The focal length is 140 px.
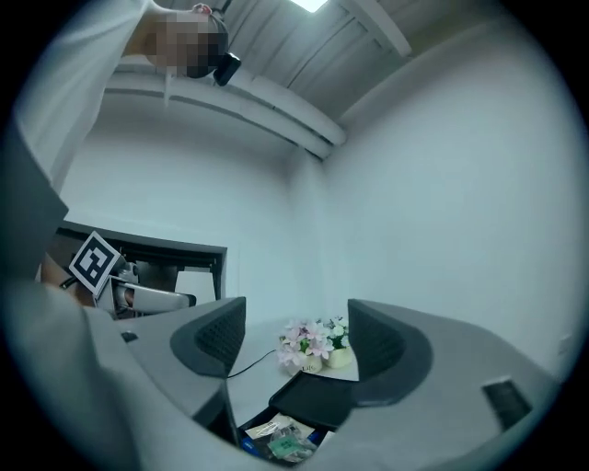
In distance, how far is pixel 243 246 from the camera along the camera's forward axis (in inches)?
42.76

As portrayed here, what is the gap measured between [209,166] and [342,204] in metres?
1.266

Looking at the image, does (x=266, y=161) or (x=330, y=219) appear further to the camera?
(x=266, y=161)

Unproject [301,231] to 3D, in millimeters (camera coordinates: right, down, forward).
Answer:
(50, -21, 1250)

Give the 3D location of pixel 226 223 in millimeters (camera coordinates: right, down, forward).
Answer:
(-563, -86, 1059)

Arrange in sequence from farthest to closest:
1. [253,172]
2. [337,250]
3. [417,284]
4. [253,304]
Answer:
1. [253,172]
2. [337,250]
3. [253,304]
4. [417,284]

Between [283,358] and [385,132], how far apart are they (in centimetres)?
147.9

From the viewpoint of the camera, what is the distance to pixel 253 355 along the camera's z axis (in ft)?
1.618

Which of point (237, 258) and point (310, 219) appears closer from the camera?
point (237, 258)

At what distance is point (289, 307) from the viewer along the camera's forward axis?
114.0 cm

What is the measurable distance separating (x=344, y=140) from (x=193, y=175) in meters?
1.424

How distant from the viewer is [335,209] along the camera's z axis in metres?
1.220

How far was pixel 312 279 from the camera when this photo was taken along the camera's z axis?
41.58 inches

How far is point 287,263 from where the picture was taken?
1.269 metres

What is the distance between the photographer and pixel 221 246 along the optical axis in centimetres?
98.2

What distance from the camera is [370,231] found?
93.7 cm

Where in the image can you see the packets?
[281,442]

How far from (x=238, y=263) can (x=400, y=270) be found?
1130 mm
